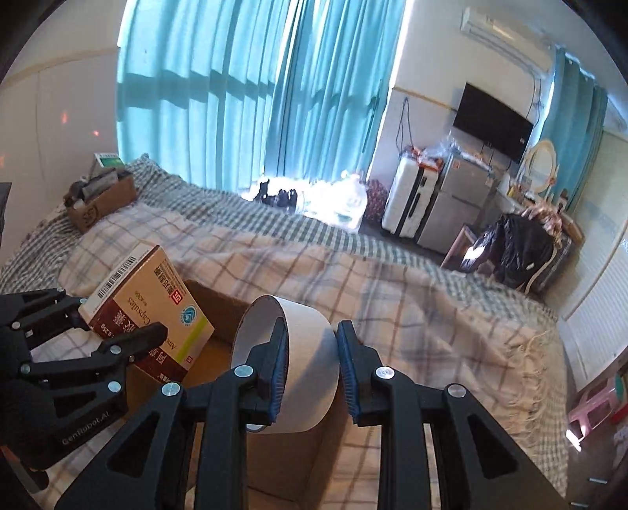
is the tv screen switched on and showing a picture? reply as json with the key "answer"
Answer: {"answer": "no"}
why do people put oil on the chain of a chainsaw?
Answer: oil cuts down friction and heat so the chain runs smoothly and wears more slowly.
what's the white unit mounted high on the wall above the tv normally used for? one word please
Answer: cooling
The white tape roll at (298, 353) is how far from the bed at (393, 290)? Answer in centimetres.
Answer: Around 31.4 cm.
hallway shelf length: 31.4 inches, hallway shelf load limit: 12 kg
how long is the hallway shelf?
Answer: 31.4 inches
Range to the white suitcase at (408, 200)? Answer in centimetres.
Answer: Around 163.3 cm.
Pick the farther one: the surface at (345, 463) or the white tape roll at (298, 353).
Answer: The surface at (345, 463).
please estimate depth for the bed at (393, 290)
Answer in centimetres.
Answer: Around 38.6 cm.
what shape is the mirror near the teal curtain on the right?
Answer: the mirror is oval.
